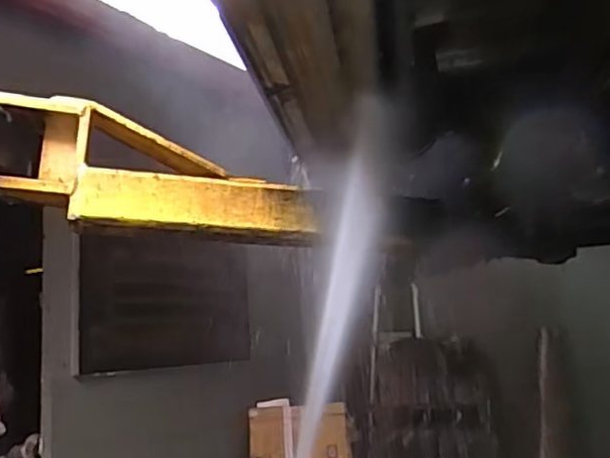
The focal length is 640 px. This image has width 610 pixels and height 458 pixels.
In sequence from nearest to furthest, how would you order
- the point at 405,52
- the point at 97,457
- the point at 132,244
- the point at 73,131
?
1. the point at 73,131
2. the point at 405,52
3. the point at 97,457
4. the point at 132,244

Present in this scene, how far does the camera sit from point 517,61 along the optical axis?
1249mm

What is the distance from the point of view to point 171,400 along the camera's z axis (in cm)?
261.4

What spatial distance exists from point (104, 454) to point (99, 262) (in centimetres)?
79.1

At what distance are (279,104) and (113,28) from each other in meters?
1.914

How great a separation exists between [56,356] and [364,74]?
1976 millimetres

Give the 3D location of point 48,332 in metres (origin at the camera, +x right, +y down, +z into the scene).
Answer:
(-1.009, 0.407, 2.444)

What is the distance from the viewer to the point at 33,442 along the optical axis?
2.561 meters

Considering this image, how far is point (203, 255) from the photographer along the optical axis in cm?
280.5

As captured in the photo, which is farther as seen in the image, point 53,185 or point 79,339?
point 79,339

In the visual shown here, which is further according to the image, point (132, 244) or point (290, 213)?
point (132, 244)

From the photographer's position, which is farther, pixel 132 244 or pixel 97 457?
pixel 132 244

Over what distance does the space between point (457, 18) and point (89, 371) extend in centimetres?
199.0

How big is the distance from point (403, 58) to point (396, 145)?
0.488 feet

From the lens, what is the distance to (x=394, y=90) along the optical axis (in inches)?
39.28

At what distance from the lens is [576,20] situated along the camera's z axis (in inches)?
44.88

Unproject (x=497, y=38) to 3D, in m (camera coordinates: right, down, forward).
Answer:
(0.347, -0.344, 1.171)

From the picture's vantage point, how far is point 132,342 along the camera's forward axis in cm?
283.5

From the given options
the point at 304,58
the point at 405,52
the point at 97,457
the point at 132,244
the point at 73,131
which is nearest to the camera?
the point at 304,58

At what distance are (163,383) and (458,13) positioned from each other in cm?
203.0

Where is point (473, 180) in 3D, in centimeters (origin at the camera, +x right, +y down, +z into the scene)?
(43.7, -12.5, 168.2)

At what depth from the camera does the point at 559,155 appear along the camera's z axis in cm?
115.4

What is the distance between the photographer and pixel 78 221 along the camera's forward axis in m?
0.872
